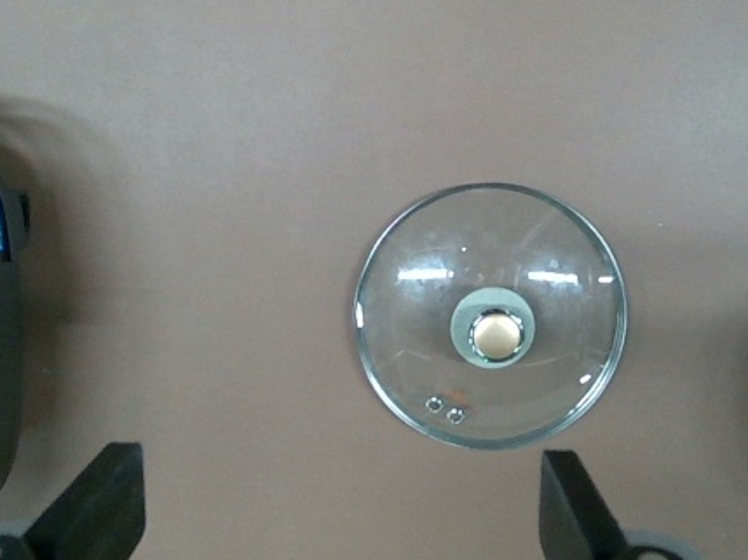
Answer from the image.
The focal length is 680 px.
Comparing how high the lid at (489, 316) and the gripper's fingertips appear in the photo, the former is higher.
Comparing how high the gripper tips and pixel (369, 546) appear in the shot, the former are higher.
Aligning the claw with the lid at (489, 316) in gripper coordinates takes 9.3 cm to the right and 4.0 cm down.
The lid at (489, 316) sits 54.4 cm from the camera.
